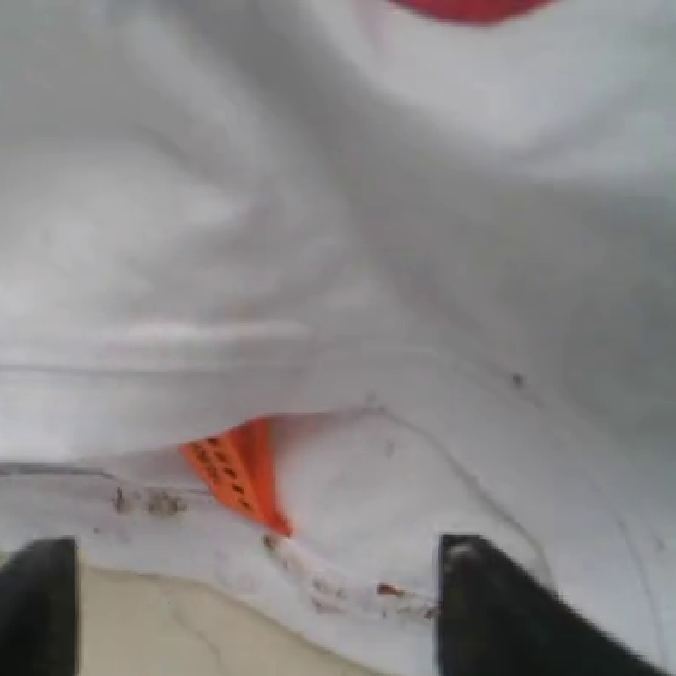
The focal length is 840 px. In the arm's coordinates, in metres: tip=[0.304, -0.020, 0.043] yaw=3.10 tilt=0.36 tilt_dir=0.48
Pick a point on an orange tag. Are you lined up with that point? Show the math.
Orange tag: pixel (235, 464)
Where the gripper would land: (338, 414)
Error right in the image: about -0.018 m
Error up in the image: about -0.010 m
Image right, in the arm's axes = (cos(yaw), sin(yaw)) = (cos(3.10), sin(3.10)) = (-0.999, 0.042)
Image up, in the arm's axes = (-sin(yaw), cos(yaw)) = (-0.042, -0.999)
Move = error right * image right + error up * image up = -0.018 * (-0.999, 0.042) + (-0.010) * (-0.042, -0.999) = (0.018, 0.009) m
New position = tip + move = (0.304, -0.020) + (0.018, 0.009) = (0.322, -0.011) m
Distance to move = sqrt(0.018^2 + 0.009^2) = 0.02012 m
Lined up (within 0.02 m)? 0.02012 >= 0.02, so no
